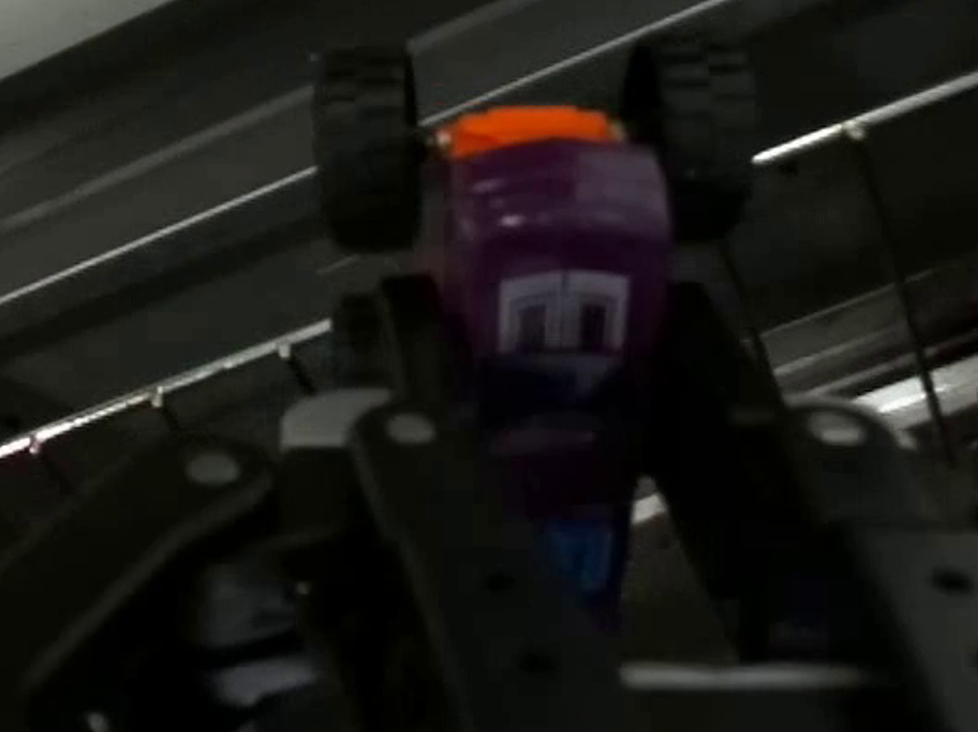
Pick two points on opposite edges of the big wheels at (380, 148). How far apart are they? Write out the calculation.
True size ≈ 1.4 cm
Edges: (312, 156), (428, 143)
Size in pixels = √((428 - 312)² + (156 - 143)²) = 117 px
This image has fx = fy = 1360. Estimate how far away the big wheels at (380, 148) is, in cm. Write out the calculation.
Depth = focal length × true size / size in pixels = 1360 × 1.4 / 117 = 16.3 cm
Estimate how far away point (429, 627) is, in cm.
9.4
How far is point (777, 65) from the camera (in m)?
0.248
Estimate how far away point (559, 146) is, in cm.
14.6
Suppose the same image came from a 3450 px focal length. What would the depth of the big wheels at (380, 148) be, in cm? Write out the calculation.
Depth = focal length × true size / size in pixels = 3450 × 1.4 / 117 = 41.3 cm
